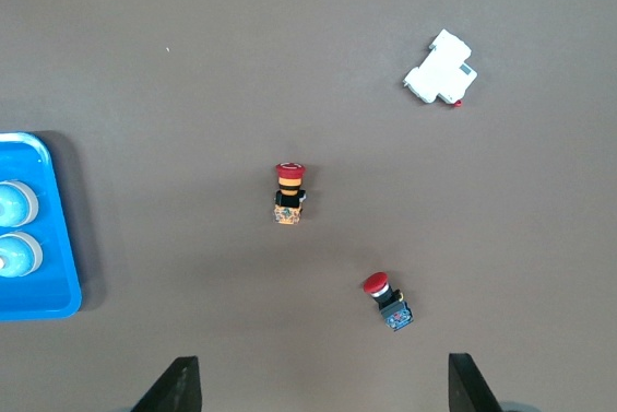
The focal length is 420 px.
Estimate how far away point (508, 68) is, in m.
0.531
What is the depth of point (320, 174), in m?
0.570
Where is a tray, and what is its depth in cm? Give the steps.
Pixel: (61, 262)
Endpoints: (40, 141), (40, 318)
Span in the image = 318 − 141 = 177 px
True span ≈ 25.1 cm
Depth = focal length × true span ÷ span in the image = 420 × 25.1 ÷ 177 = 59.6 cm
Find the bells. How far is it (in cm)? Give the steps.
Pixel: (14, 203)
Endpoints: (19, 181), (19, 226)
Span in the image = 226 − 181 = 45 px
True span ≈ 6.1 cm
Depth = focal length × true span ÷ span in the image = 420 × 6.1 ÷ 45 = 56.9 cm
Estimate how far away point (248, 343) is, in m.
0.631
